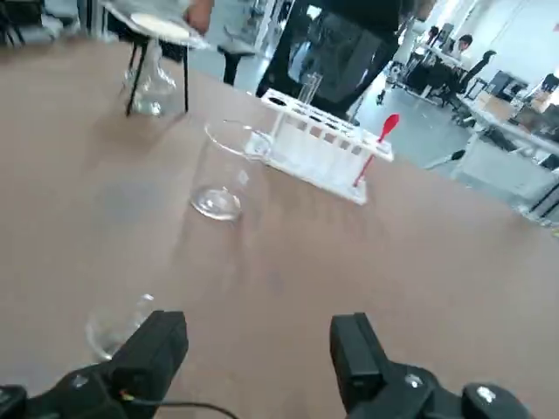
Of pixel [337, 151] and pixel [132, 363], pixel [132, 363] is higher.
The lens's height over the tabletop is 0.27m.
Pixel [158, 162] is 0.00m above the tabletop.
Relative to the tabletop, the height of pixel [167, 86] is 0.05m.
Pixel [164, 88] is 0.04m above the tabletop.
